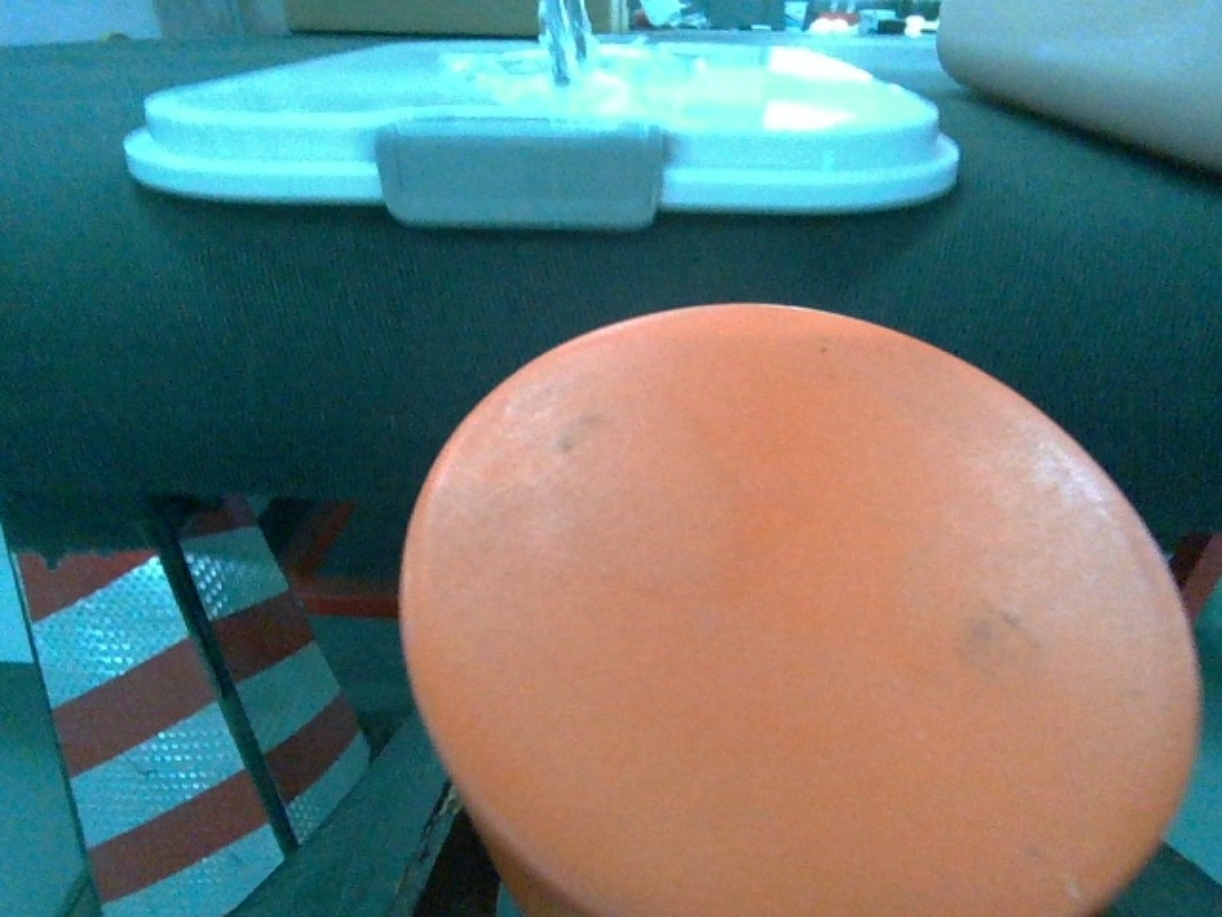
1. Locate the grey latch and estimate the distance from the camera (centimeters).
column 520, row 174, 16.5 cm
